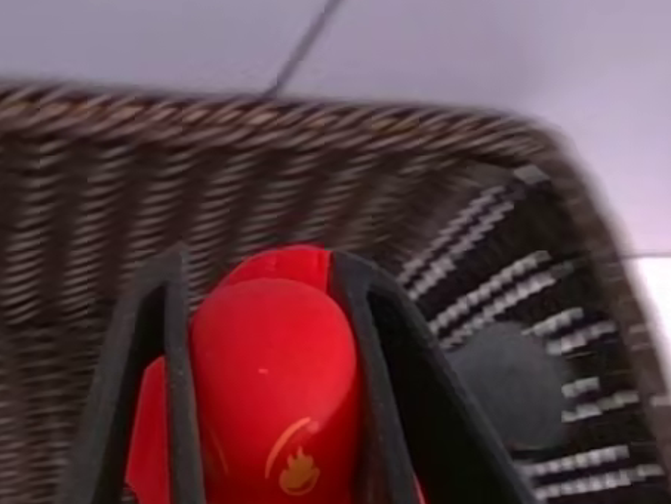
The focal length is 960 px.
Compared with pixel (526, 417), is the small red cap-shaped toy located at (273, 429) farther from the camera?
nope
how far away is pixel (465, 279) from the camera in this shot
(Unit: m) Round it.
0.37 m
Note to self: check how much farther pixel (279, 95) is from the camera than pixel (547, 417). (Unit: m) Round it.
0.07 m
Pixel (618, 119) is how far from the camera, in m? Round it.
0.36 m
